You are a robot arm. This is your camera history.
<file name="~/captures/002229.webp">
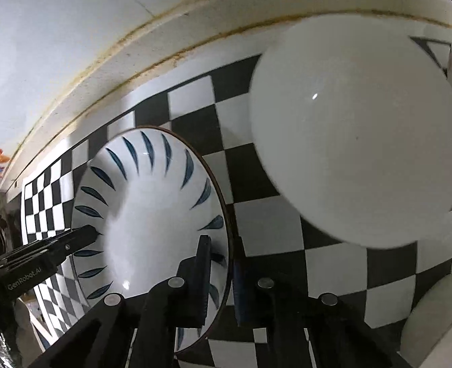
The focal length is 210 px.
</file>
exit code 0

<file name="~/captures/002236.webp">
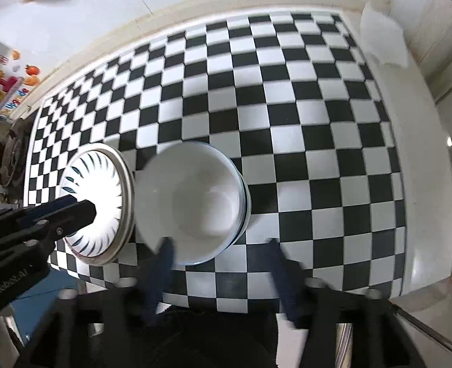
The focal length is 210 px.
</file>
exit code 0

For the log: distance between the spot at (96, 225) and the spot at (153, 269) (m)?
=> approx. 0.286 m
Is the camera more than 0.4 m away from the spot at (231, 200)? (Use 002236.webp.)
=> no
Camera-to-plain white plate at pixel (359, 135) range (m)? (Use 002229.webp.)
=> approx. 0.115 m
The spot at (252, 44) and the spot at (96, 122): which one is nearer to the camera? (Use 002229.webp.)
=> the spot at (252, 44)
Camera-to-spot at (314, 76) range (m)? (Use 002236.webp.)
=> approx. 0.268 m
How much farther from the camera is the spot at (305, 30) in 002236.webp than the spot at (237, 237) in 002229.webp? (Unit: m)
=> 0.142 m
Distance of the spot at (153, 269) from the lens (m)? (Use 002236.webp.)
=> approx. 0.086 m
